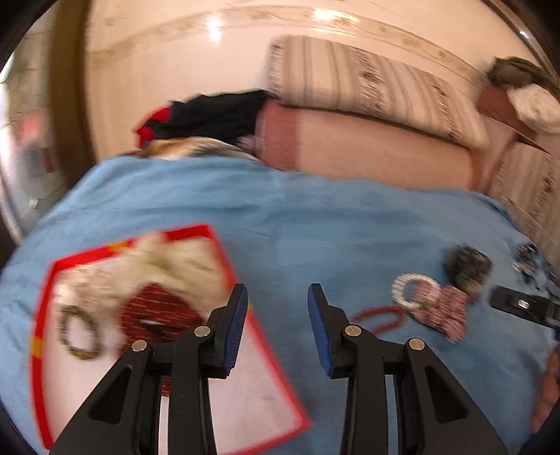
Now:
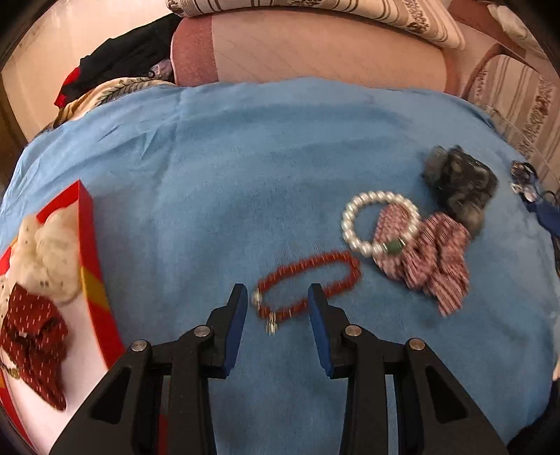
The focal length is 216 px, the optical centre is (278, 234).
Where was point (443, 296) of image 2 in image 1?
[451, 331]
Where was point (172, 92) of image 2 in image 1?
[262, 170]
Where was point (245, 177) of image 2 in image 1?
[339, 257]
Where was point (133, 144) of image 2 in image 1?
[245, 210]
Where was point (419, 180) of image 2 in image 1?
[441, 267]
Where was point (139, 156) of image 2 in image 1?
[254, 222]
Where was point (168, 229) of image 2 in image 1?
[292, 280]
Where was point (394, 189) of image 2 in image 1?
[425, 273]
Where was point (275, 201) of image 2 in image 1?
[358, 274]
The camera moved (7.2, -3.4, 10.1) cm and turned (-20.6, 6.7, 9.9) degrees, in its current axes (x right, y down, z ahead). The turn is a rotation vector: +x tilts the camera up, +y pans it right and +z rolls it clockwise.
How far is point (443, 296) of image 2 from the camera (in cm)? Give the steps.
Same point in image 1: (451, 331)
Lens distortion: too large to triangulate
Depth by eye ≈ 10.9 cm
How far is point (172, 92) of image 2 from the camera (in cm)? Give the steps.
Same point in image 1: (262, 170)
Lens distortion: too large to triangulate
Depth by eye ≈ 31.6 cm
